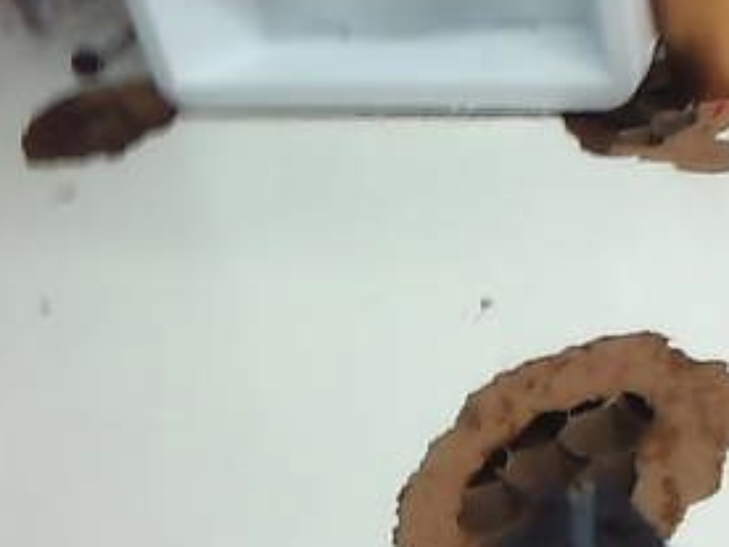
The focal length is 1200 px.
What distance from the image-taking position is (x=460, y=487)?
0.342m

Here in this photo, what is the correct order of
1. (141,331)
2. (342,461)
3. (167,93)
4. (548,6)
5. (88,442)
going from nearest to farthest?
(342,461) → (88,442) → (141,331) → (548,6) → (167,93)

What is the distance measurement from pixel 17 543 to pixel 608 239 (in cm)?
21.4

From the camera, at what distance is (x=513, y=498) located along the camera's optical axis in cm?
33.4

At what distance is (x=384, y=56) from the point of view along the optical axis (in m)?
0.583

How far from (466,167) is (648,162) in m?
0.079

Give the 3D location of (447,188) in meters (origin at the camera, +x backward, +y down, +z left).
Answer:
(-0.494, -0.035, -0.034)

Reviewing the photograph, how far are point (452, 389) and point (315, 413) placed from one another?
1.73 inches

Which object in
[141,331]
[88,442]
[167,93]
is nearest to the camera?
[88,442]

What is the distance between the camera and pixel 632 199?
451mm

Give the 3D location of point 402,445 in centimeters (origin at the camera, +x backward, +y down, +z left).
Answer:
(-36.5, 5.1, -1.2)

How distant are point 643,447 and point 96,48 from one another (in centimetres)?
47.6

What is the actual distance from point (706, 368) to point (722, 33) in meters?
0.198

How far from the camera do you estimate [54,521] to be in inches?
15.01

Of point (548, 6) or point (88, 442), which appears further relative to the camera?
point (548, 6)

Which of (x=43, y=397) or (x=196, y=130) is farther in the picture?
(x=196, y=130)

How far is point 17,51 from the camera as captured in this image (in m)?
0.777

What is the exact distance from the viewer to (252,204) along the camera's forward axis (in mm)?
525

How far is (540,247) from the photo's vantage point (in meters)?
0.439

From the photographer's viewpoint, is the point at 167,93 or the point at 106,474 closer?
the point at 106,474

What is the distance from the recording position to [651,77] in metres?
0.522

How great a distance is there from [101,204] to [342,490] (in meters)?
0.251

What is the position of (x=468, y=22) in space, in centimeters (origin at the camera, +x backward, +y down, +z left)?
(-57.7, -12.2, -5.0)
